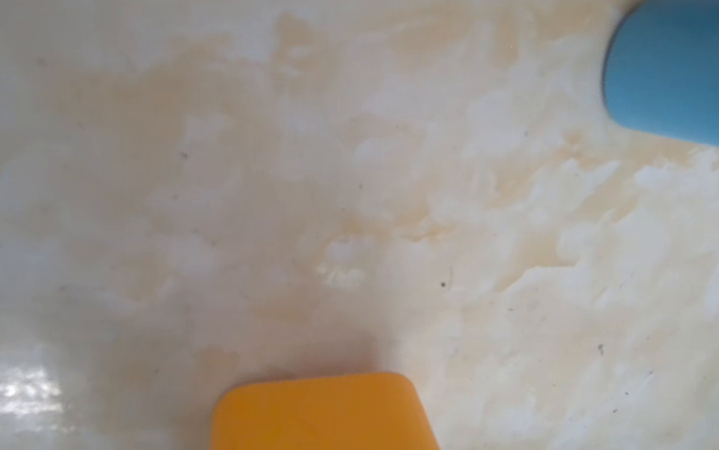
Query: From where this photo was taken, how far away is the spot at pixel x=4, y=322, in centimetres?
Result: 7.6
Query: Tell me how far into the scene the spot at pixel x=323, y=124 sits, measured from the camera. [centimetres]
Result: 8.9
Query: Give me the range from the camera to the spot at pixel x=313, y=365. [centimetres]
Result: 10.7
Query: distance from camera to the spot at pixel x=14, y=193, in centimetres?
Result: 7.1
Query: Say the depth of the spot at pixel x=233, y=7. [centimetres]
Result: 7.6
Query: Estimate the real-world distance between the spot at pixel x=4, y=322 and the spot at pixel x=323, y=124. [centimetres]
Result: 6.7
